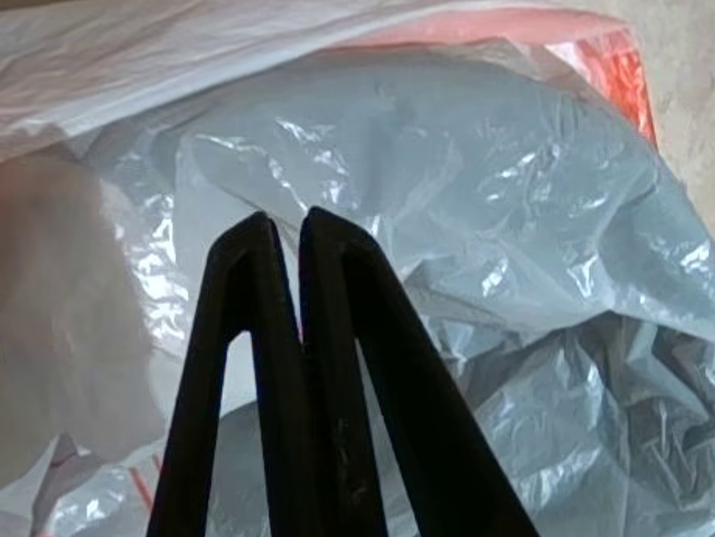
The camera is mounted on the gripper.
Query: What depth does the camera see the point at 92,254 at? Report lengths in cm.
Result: 16.5 cm.
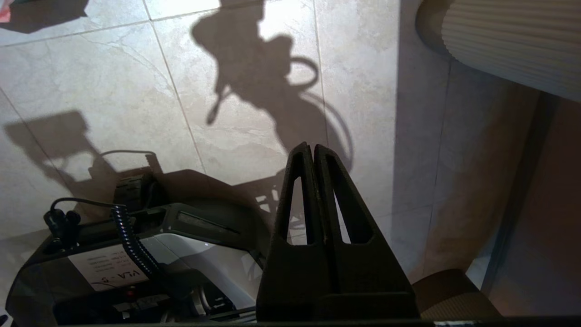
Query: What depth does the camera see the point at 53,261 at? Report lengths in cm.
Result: 45.6 cm.
